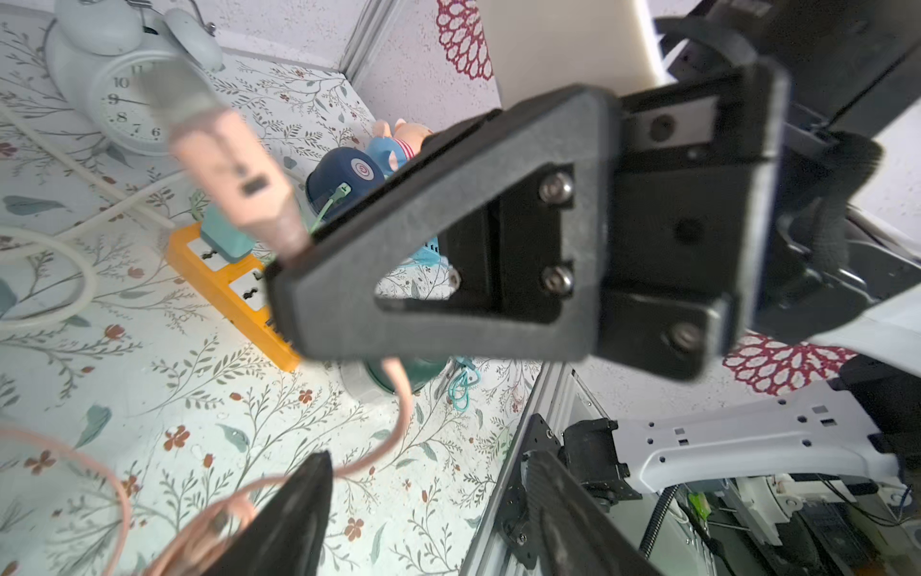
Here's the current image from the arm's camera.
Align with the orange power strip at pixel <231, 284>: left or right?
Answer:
Left
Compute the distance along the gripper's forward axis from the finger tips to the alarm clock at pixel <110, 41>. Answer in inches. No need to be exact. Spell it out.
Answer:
Nine inches
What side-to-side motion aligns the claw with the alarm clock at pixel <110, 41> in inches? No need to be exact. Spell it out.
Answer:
Left nine inches
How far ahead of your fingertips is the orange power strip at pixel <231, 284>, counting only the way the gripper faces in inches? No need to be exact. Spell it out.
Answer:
Eight inches
